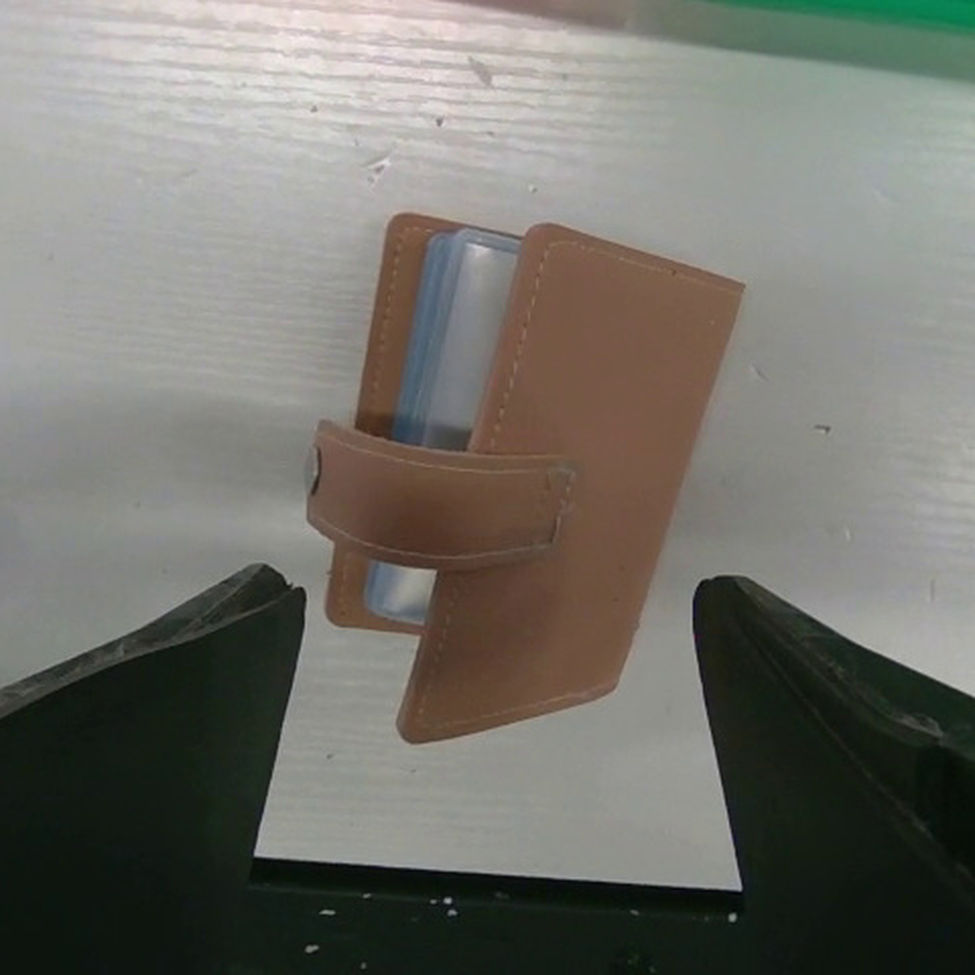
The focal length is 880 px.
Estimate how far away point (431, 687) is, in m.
0.184
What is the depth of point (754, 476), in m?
0.225
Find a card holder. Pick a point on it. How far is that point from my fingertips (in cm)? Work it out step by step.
Where the fingertips would meet: at (492, 591), depth ≈ 14.9 cm
Card holder: at (529, 512), depth ≈ 18.0 cm
Forward = object depth - fingertip depth = 18.0 - 14.9 = 3.1 cm
Right of the fingertips ≈ 0.7 cm
Down from the fingertips ≈ -1.2 cm
Straight-line distance = √(forward² + right² + down²) = √(3.1² + 0.7² + (-1.2)²) = 3.4 cm
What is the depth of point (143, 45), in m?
0.191
